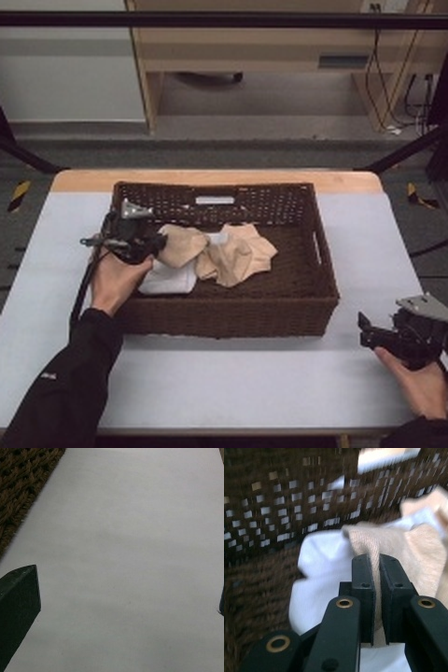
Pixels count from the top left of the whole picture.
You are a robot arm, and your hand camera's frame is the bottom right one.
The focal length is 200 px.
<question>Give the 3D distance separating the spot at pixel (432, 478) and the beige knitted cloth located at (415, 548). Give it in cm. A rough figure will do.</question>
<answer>14 centimetres</answer>
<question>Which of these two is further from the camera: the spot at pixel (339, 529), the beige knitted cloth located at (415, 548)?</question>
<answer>the spot at pixel (339, 529)</answer>
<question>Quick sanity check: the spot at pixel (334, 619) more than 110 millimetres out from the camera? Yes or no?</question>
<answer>no</answer>
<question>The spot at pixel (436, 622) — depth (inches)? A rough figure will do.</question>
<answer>2 inches</answer>
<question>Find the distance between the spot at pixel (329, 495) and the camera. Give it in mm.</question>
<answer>190 millimetres</answer>
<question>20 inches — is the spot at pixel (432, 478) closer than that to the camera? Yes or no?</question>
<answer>yes</answer>
